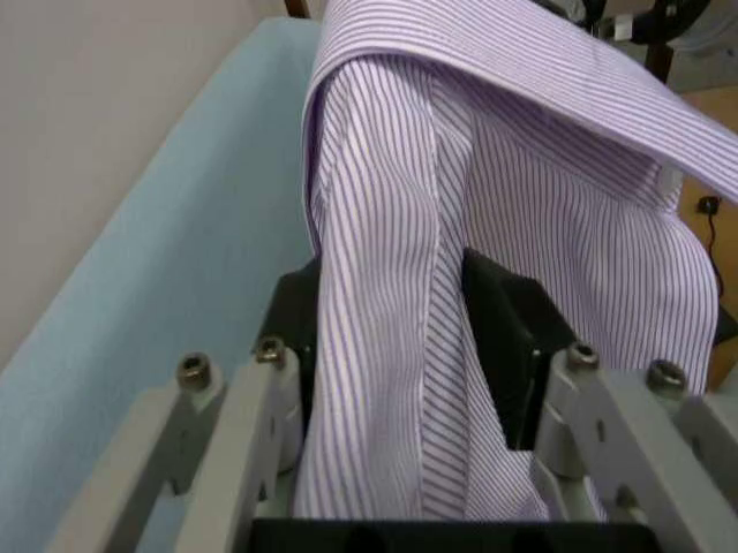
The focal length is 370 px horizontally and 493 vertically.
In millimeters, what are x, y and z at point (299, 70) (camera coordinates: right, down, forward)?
(-133, -310, 740)

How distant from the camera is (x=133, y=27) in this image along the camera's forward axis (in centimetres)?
55.1

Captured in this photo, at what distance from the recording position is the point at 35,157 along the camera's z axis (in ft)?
1.431

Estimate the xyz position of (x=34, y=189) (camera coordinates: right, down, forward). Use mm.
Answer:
(-390, -79, 435)

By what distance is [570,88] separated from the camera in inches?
5.69

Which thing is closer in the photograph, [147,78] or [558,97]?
[558,97]

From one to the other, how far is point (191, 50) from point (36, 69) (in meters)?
0.255

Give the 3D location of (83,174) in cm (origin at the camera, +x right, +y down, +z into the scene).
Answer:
(-37.2, -10.3, 48.8)

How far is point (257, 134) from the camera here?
25.33 inches

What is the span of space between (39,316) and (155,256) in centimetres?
13.5

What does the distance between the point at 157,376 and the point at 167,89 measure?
0.357 meters

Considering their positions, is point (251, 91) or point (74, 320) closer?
point (74, 320)

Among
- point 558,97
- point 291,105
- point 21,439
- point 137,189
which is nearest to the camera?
point 558,97

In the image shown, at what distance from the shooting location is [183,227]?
52.1 centimetres

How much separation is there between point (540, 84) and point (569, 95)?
11 millimetres

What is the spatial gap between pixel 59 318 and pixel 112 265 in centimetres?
7.1

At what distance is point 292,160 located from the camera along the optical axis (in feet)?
2.315

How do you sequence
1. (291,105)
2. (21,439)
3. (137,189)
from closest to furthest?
(21,439) → (137,189) → (291,105)

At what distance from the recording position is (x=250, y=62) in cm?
68.5

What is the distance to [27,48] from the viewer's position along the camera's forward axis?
0.428 metres

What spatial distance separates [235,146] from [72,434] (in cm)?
37.0

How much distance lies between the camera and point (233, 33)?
2.418 ft

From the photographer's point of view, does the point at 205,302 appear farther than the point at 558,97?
Yes
